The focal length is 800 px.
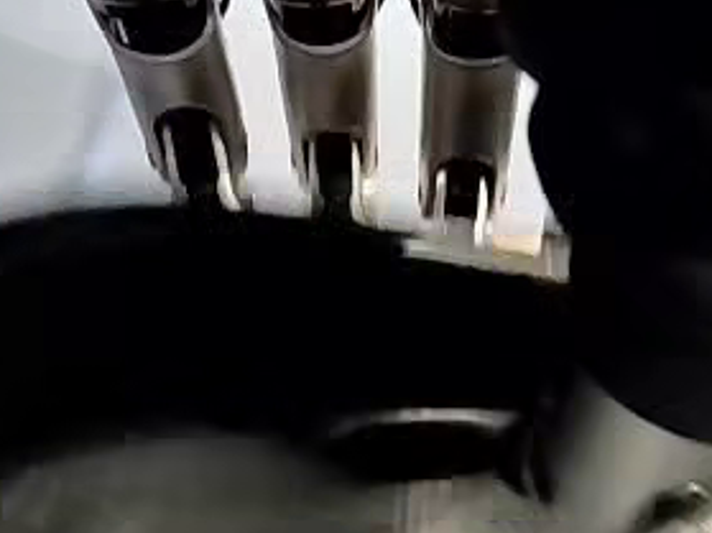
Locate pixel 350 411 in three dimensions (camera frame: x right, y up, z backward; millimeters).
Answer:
(-1, -29, -155)

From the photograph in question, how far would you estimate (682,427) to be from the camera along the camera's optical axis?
0.10 m

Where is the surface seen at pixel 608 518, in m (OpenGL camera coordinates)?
(0.043, -0.043, -0.129)

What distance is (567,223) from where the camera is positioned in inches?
3.32

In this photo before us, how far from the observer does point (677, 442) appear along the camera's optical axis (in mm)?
108

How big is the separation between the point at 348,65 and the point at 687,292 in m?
0.12

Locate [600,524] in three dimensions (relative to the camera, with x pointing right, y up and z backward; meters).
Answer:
(0.042, -0.045, -0.132)

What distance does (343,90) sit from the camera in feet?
0.61

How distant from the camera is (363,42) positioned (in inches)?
6.86

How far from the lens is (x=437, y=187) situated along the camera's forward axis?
7.35 inches

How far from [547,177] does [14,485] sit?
4.64 inches

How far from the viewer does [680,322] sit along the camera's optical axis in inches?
3.21

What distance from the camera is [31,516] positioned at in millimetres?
145

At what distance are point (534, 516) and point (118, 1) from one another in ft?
0.36

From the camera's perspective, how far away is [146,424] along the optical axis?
0.15m
